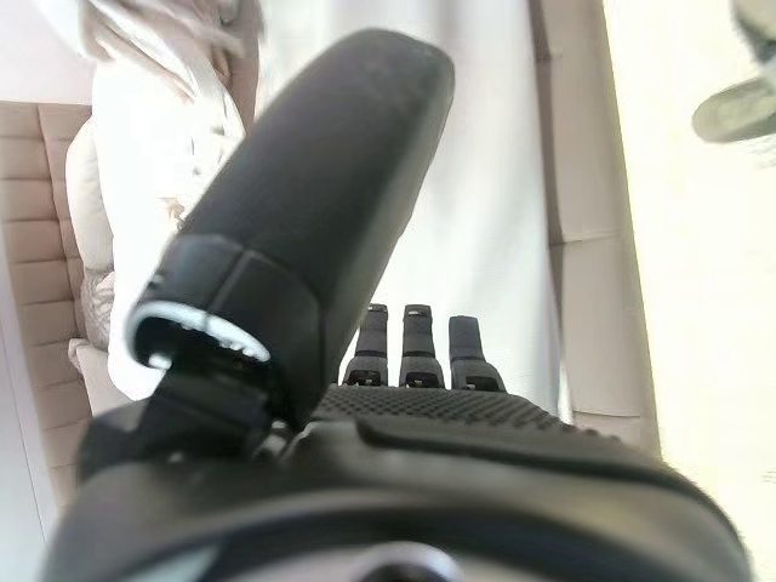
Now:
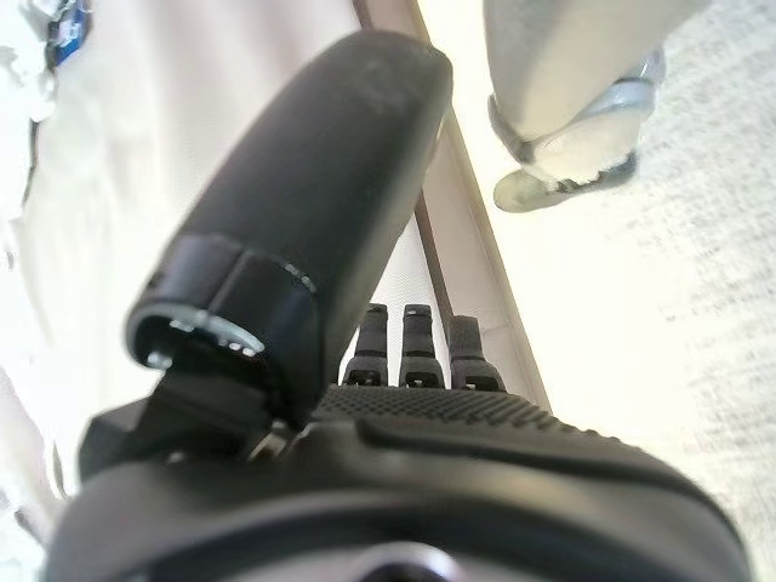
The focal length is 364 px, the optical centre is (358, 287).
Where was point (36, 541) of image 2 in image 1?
hidden
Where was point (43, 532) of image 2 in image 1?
hidden
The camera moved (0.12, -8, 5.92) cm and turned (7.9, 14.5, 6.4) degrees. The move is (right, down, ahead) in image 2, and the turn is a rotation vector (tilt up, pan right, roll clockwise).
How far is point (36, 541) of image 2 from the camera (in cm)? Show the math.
Same point in image 1: hidden, so can't triangulate
Depth ≈ 57.6 cm
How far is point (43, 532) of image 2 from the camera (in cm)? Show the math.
Same point in image 1: hidden, so can't triangulate
Depth ≈ 58.0 cm
